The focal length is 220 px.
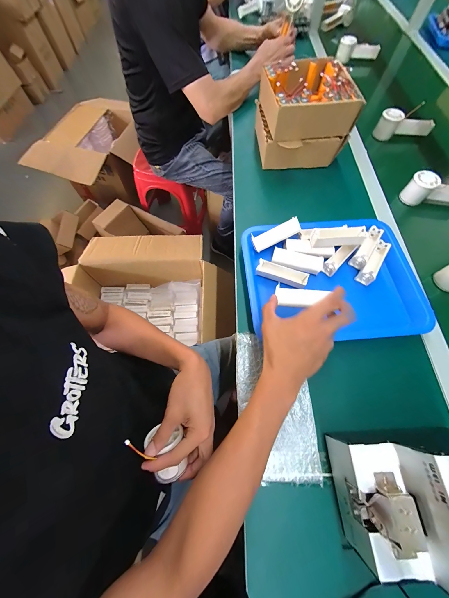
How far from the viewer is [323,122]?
50.7 centimetres

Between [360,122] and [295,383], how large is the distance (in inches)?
72.98

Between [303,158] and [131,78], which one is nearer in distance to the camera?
[303,158]

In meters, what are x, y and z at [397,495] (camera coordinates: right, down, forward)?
(0.191, 0.217, 0.237)

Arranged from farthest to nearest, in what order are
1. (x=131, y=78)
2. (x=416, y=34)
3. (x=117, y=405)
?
(x=416, y=34) → (x=131, y=78) → (x=117, y=405)

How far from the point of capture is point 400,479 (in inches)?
9.91

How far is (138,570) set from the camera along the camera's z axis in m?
0.227

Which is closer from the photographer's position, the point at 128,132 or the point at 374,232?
the point at 374,232

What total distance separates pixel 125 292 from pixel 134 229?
1.341 feet

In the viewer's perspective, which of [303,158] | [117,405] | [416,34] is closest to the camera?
[117,405]

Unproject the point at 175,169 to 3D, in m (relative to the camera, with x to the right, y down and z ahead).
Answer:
(-0.210, -0.555, 0.922)

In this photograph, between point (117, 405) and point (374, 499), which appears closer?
point (374, 499)

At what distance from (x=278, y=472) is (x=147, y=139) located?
1145 millimetres

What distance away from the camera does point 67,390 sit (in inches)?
8.46

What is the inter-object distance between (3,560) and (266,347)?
1.167ft

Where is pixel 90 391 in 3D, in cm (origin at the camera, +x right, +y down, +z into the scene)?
(-19.2, 13.3, 31.0)

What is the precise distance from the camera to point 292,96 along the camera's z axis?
18.66 inches

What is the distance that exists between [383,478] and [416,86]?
1829 millimetres

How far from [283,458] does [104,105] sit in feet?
6.788

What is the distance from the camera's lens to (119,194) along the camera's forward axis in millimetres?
1507

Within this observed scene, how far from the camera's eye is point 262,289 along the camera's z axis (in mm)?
450

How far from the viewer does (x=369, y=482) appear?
0.850 feet

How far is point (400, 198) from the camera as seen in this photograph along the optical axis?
0.566 m
